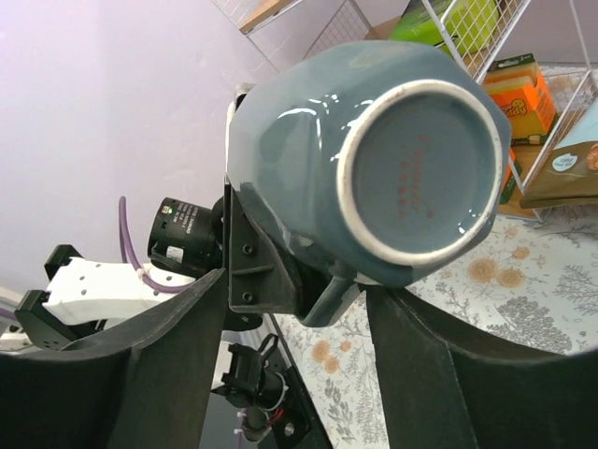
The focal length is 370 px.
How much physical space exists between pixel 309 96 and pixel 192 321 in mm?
68

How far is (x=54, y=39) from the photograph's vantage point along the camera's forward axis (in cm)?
59.6

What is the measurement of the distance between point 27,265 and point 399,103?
85.7 cm

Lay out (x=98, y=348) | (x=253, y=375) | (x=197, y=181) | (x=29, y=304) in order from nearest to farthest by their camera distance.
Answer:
(x=98, y=348)
(x=29, y=304)
(x=253, y=375)
(x=197, y=181)

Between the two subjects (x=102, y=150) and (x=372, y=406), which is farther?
(x=102, y=150)

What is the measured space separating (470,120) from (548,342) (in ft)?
1.436

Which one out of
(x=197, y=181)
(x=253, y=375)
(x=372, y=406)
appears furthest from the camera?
(x=197, y=181)

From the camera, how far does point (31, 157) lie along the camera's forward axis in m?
0.651

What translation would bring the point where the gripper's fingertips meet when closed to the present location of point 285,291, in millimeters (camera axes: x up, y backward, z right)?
(-10, -24, -5)

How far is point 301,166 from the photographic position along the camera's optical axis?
0.093 m

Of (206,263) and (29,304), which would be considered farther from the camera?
(29,304)

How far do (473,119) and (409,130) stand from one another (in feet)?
0.059

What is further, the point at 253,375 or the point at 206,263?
the point at 253,375

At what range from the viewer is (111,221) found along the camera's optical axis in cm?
74.1

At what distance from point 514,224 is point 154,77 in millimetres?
649

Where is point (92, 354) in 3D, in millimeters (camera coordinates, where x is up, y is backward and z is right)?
(-22, -63, -36)

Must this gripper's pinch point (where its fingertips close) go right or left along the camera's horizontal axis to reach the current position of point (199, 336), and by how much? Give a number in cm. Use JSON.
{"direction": "left", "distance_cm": 2.8}

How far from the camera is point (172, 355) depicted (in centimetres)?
8.6

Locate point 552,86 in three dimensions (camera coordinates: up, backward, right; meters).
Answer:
(0.239, -0.610, 0.426)

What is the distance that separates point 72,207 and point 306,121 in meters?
0.758

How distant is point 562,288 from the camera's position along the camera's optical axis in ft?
1.442

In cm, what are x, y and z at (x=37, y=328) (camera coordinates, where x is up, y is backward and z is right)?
(-11.3, -41.1, -29.6)

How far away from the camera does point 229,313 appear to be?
1.163 ft

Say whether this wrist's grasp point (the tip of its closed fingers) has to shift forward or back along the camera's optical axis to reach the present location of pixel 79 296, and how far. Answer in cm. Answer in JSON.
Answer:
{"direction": "forward", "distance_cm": 23.8}

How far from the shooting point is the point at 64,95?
0.630 metres

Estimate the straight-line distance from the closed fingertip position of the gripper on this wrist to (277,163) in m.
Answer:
0.059

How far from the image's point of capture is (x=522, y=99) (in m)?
0.500
